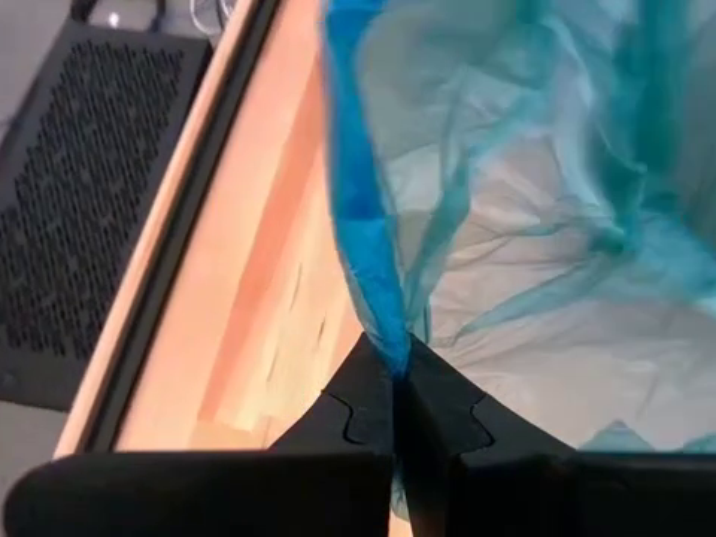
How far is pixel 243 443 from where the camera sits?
1.170ft

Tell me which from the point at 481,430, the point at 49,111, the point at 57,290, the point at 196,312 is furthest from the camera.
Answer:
the point at 49,111

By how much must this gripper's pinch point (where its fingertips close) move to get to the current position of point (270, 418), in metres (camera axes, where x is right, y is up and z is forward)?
(-0.075, -0.093, 0.253)

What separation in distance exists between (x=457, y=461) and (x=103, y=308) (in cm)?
67.9

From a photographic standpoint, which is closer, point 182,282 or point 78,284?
point 182,282

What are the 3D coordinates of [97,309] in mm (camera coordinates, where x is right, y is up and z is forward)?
(-349, -55, 639)

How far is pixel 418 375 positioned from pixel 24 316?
2.353 feet

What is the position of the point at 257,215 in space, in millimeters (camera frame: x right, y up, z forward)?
(-86, 45, 414)

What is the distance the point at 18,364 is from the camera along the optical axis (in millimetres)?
613

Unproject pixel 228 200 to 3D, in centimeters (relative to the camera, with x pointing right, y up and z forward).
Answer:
(-11.2, 5.9, 41.8)

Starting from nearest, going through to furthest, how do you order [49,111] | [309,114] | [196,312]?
1. [196,312]
2. [309,114]
3. [49,111]

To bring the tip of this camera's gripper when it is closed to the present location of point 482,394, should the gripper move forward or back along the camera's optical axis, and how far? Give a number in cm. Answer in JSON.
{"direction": "back", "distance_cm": 3.4}

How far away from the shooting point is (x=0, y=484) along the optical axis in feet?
3.463

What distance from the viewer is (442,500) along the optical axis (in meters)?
0.068

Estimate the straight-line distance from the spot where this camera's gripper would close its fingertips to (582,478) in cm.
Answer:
7.5

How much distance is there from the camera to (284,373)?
373 mm

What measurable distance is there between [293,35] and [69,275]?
44.6 centimetres

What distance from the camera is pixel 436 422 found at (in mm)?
67

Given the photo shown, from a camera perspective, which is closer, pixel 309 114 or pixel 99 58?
pixel 309 114

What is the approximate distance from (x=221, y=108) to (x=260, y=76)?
52 millimetres

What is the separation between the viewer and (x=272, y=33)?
1.558ft

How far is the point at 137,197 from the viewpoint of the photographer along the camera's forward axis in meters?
0.692

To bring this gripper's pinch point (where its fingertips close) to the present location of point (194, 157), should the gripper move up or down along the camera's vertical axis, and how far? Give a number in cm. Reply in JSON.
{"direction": "up", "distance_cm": 11.8}

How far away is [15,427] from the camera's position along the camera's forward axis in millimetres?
1091

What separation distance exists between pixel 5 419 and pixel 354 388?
53.10 inches

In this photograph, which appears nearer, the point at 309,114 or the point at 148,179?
the point at 309,114

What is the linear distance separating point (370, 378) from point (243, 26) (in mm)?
475
